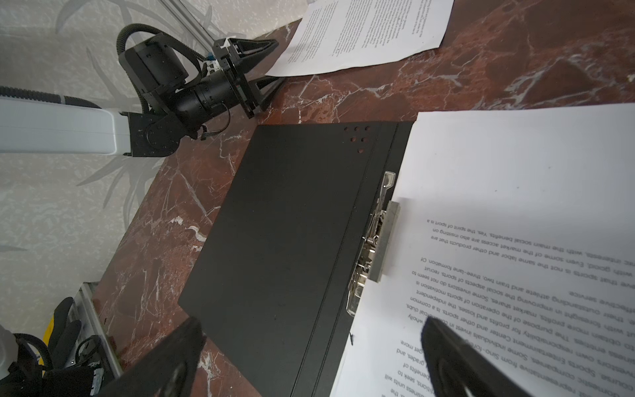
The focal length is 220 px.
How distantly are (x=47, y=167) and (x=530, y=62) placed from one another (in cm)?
85.4

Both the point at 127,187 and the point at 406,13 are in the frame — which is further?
the point at 127,187

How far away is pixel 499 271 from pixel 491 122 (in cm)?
12.5

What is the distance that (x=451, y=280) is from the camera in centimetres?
17.6

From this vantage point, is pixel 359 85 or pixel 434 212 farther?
pixel 359 85

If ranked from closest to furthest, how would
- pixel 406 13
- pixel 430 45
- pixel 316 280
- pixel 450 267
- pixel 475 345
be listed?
1. pixel 475 345
2. pixel 450 267
3. pixel 316 280
4. pixel 430 45
5. pixel 406 13

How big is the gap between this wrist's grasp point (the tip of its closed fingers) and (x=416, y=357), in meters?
0.13

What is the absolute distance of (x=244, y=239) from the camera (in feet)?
1.05

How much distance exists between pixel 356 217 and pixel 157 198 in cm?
50.5

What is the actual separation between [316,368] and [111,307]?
48.1 cm

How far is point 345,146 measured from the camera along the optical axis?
286 mm

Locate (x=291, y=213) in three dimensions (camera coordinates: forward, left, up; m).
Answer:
(0.291, 0.023, -0.017)

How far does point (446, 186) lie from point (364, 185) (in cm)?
7.9

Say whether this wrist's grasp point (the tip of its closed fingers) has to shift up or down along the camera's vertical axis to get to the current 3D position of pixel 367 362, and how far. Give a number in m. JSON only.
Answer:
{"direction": "down", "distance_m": 0.074}

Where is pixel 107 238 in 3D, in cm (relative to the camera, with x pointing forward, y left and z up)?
(60.4, 54.4, -9.7)

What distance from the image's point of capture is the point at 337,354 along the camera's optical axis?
0.20 metres

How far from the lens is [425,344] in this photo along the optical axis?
9.1 cm

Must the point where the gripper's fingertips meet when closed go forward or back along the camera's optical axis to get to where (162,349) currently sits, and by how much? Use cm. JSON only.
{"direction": "back", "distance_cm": 2.0}

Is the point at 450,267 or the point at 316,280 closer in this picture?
the point at 450,267

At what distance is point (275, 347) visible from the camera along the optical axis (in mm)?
234

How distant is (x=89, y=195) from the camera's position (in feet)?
1.85

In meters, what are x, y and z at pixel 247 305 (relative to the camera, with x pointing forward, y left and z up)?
(0.274, 0.075, -0.121)

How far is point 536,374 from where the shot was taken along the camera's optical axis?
13.7 cm

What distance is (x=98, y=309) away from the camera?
1.581 ft

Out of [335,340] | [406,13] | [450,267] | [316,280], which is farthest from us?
[406,13]

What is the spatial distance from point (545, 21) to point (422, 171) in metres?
0.18

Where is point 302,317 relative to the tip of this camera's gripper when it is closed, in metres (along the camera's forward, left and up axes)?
(0.137, 0.006, -0.063)
